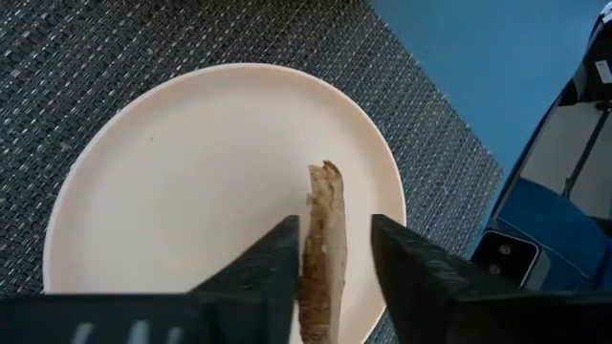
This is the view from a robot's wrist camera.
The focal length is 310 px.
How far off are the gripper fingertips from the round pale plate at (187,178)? 82 mm
